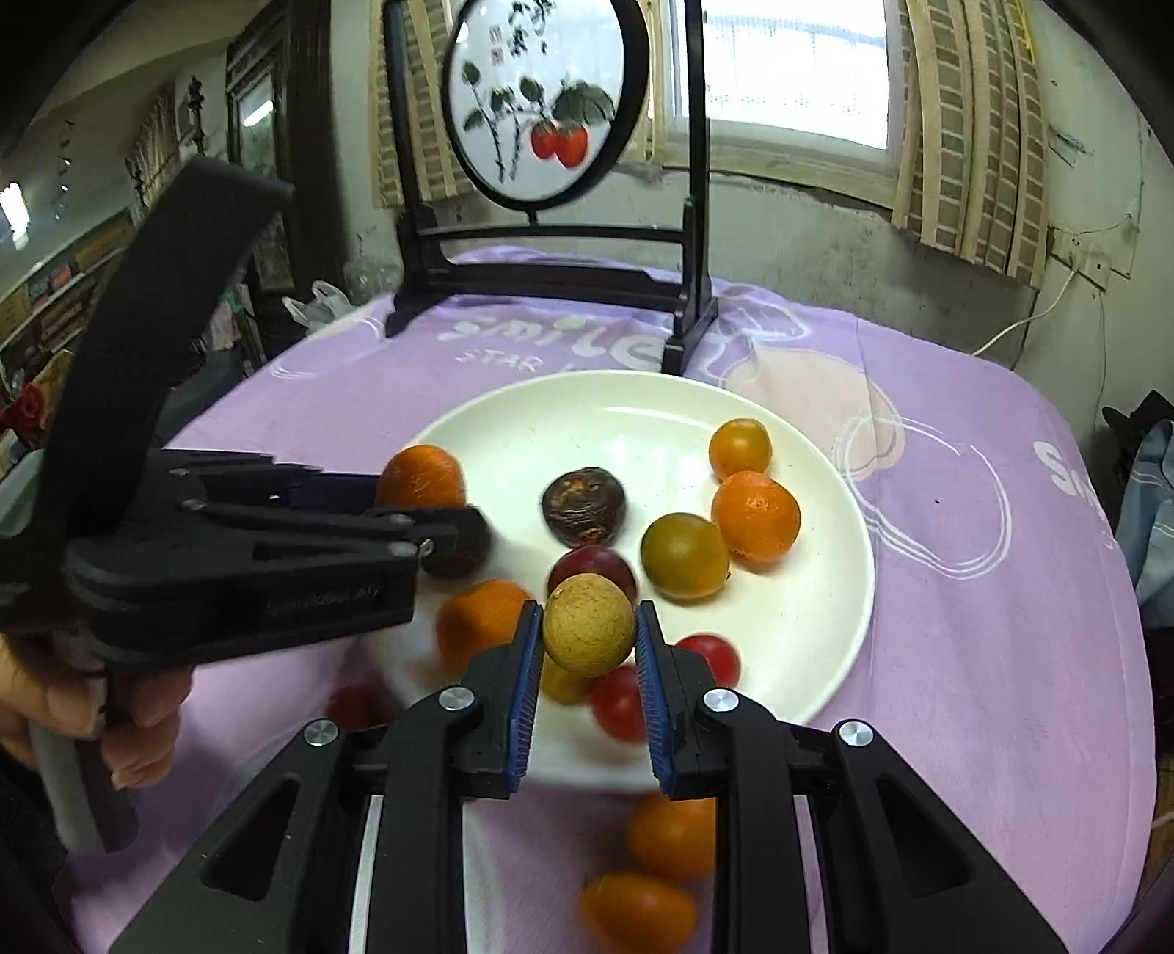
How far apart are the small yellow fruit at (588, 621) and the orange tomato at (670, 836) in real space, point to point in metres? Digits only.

0.082

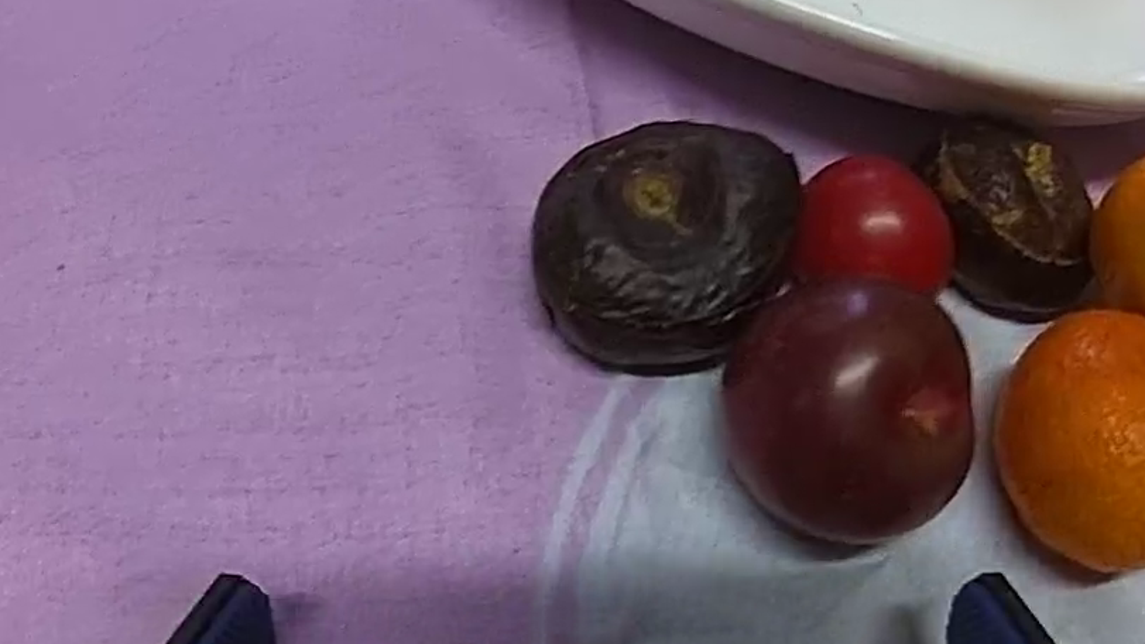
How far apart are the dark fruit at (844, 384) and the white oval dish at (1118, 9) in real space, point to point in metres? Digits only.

0.197

